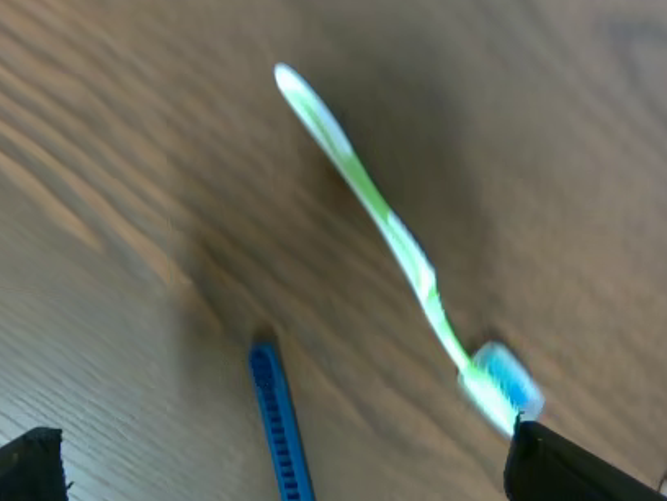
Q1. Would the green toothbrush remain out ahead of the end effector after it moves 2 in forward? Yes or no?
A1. yes

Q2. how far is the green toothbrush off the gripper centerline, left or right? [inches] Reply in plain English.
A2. For the green toothbrush: 4.0 in to the right.

